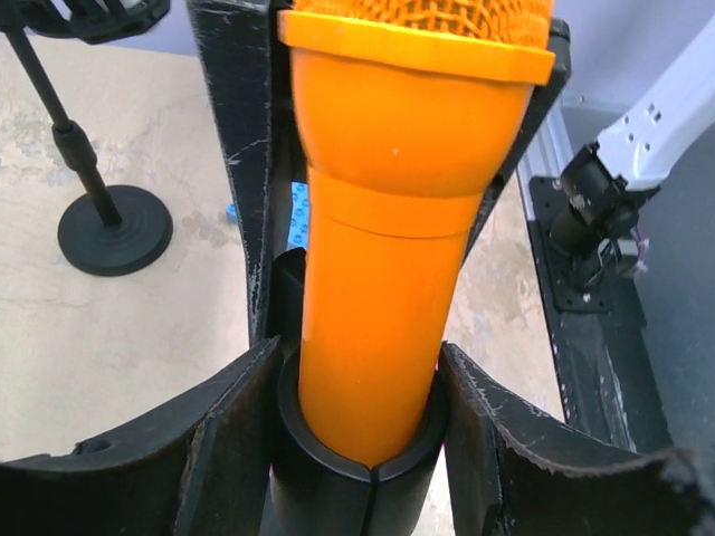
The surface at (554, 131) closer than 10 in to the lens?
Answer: no
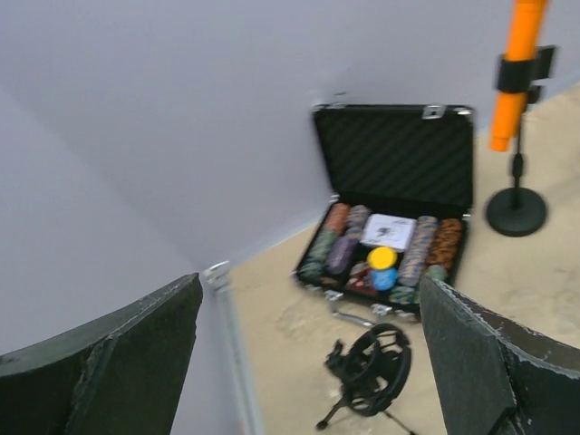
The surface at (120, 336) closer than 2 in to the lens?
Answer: no
